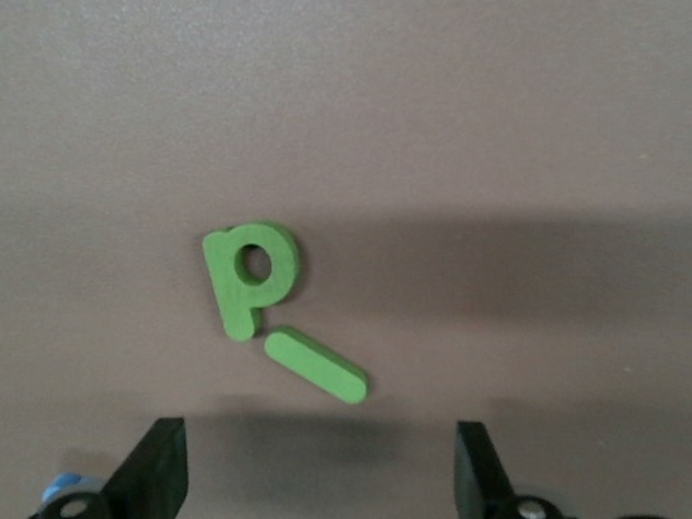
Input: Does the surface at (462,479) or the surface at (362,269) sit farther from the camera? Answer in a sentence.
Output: Of the surface at (462,479) and the surface at (362,269), the more remote from the camera is the surface at (362,269).
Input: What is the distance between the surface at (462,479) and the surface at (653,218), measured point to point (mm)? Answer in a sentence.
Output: The distance from the surface at (462,479) to the surface at (653,218) is 89 millimetres.
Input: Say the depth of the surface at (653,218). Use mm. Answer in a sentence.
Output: The surface at (653,218) sits 161 millimetres from the camera.
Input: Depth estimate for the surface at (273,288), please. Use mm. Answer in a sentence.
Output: The z-distance from the camera to the surface at (273,288) is 163 millimetres.
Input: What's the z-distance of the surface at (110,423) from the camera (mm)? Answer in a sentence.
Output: From the look of it, the surface at (110,423) is 183 millimetres from the camera.
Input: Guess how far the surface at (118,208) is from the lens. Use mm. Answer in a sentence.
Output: From where the picture was taken, the surface at (118,208) is about 169 millimetres away.
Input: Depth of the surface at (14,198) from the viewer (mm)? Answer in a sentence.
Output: From where the picture was taken, the surface at (14,198) is about 170 millimetres away.
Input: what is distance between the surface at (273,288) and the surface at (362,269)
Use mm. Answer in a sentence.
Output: The distance from the surface at (273,288) to the surface at (362,269) is 26 millimetres.
